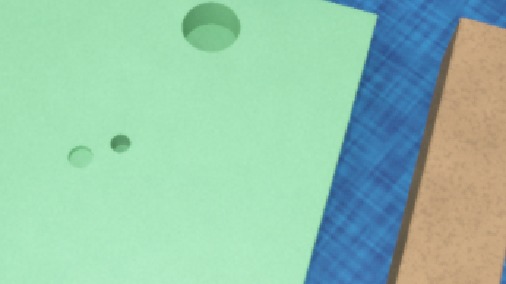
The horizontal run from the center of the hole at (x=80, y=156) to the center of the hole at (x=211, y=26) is 0.084 m.
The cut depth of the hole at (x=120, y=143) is 0.010 m.
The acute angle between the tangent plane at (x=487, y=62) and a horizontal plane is 0 degrees.
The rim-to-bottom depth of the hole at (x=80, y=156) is 0.003 m.
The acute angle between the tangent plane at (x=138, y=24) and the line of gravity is 90 degrees.
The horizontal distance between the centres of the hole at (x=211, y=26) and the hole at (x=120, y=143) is 0.069 m.
